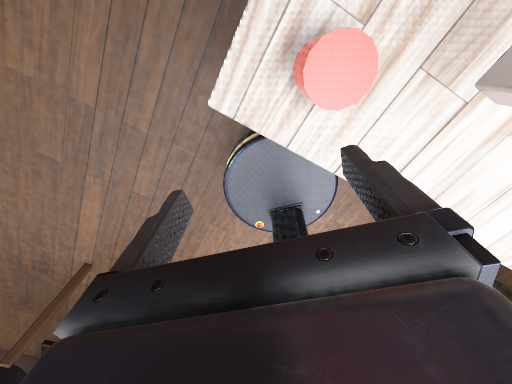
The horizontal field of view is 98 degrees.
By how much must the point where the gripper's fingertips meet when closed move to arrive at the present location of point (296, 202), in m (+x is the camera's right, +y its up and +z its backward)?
(0.209, -0.062, -1.007)

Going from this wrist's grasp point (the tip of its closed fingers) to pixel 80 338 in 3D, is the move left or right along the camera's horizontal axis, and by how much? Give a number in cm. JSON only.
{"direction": "left", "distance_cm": 5.0}

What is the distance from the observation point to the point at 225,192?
3.760 ft

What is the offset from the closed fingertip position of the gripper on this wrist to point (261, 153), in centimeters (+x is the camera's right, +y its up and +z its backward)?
(2.2, 17.1, -87.2)

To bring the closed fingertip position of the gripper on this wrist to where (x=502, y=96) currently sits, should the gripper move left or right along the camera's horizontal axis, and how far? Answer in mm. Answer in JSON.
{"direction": "right", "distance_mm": 344}

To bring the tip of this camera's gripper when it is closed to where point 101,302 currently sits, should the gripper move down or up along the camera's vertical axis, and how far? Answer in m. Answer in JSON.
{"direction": "down", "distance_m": 0.041}

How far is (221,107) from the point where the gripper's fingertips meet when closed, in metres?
0.380

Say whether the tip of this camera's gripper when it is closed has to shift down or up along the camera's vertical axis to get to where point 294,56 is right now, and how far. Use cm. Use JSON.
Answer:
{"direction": "up", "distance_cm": 25.5}

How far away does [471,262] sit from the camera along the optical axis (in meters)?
0.047

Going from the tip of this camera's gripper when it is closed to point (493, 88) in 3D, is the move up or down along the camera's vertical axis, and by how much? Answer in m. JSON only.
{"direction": "up", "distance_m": 0.138}

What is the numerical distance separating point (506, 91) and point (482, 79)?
0.152 ft

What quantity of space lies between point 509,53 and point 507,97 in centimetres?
6.2

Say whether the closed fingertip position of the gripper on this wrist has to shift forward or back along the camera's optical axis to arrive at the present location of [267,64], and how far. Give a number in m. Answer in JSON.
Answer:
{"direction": "forward", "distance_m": 0.283}

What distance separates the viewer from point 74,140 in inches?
50.50

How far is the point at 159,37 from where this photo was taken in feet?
3.340

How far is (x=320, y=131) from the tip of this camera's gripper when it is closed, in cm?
39.9

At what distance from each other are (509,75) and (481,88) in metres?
0.034

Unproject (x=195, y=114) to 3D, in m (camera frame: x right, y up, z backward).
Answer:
(-0.324, 0.415, -1.192)

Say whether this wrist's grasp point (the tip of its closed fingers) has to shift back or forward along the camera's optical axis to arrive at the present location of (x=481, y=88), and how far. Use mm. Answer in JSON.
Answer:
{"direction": "forward", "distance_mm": 175}

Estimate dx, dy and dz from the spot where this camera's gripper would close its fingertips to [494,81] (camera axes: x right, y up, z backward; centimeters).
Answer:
(33.1, 14.8, -15.6)
